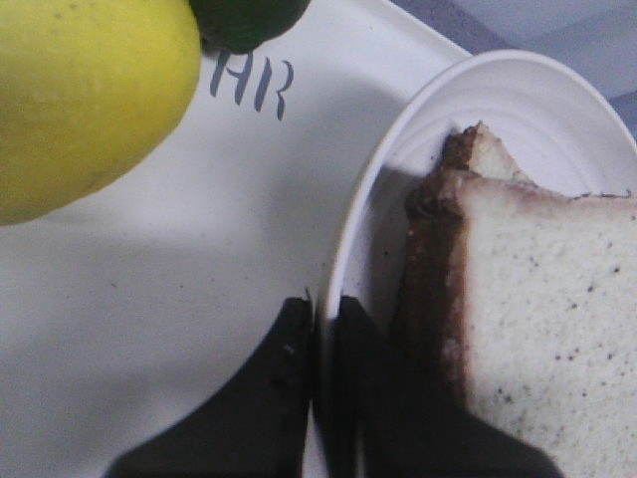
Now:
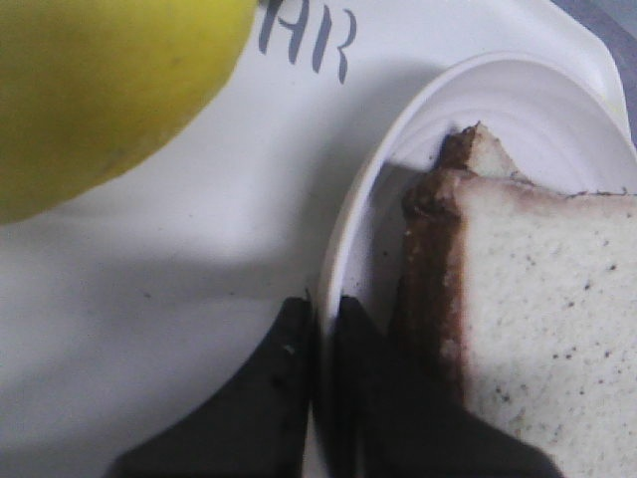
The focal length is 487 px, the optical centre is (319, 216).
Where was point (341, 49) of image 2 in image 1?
[280, 92]
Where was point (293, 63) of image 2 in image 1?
[238, 104]
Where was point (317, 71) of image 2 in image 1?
[258, 110]
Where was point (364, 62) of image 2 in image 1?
[300, 103]
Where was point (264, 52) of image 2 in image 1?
[214, 95]
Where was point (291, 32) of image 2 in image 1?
[237, 79]
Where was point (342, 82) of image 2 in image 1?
[280, 119]
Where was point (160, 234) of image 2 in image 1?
[127, 237]
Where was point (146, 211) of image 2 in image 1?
[116, 219]
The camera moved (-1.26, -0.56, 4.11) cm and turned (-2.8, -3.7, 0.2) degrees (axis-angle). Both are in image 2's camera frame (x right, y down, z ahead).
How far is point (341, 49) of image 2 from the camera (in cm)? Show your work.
In image 1: (280, 92)
Lens distortion: small
Without the rotation = (280, 92) rotated by (2.8, 3.7, -0.2) degrees = (311, 67)
Disparity in x = 311 − 341 = -30 px
Pixels from centre = 311 − 319 = -8 px
Depth = (focal length × move right − pixels from centre × move ahead) ÷ disparity = (487 × (-1.26) − (-8) × 4.11) ÷ (-30) = (-613.62 − (-32.88)) ÷ (-30) = -580.74 ÷ (-30) = 19.4 cm
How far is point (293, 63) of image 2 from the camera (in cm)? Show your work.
In image 1: (238, 104)
Lens distortion: small
Without the rotation = (238, 104) rotated by (2.8, 3.7, -0.2) degrees = (269, 80)
Disparity in x = 269 − 293 = -24 px
Pixels from centre = 269 − 319 = -50 px
Depth = (focal length × move right − pixels from centre × move ahead) ÷ disparity = (487 × (-1.26) − (-50) × 4.11) ÷ (-24) = (-613.62 − (-205.5)) ÷ (-24) = -408.12 ÷ (-24) = 17.0 cm
